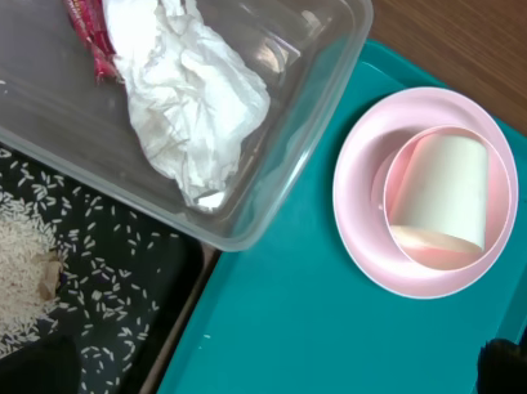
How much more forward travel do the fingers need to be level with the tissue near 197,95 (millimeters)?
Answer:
Approximately 234 mm.
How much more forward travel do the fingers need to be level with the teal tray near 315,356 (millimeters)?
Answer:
Approximately 204 mm.
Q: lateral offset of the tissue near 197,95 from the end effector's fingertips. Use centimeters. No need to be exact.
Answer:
It comes to 6 cm to the left.
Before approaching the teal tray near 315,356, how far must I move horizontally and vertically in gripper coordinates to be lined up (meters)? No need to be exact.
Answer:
Move 0.03 m to the right and 0.21 m down.
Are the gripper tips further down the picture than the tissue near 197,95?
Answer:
Yes.
